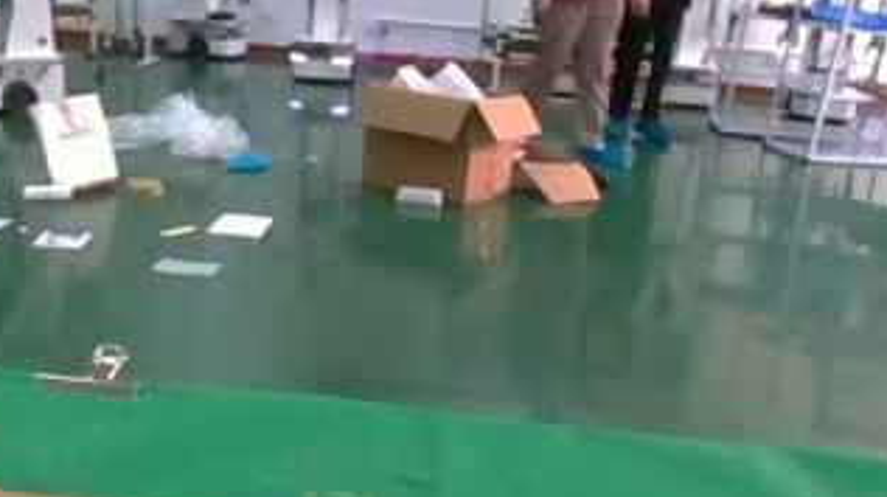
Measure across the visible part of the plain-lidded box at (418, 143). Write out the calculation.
Actual size ≈ 58.9 cm
Endpoints: (366, 139), (515, 152)
Apparent size = √((515 − 366)² + (152 − 139)²) = 150 px
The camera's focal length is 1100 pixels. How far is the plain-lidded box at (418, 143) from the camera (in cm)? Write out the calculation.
Depth = focal length × actual size ÷ apparent size = 1100 × 58.9 ÷ 150 = 431.9 cm
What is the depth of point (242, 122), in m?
5.25
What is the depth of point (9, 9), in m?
5.03
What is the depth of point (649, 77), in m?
5.02
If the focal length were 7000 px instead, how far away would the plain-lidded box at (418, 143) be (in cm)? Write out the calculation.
Depth = focal length × actual size ÷ apparent size = 7000 × 58.9 ÷ 150 = 2748.7 cm
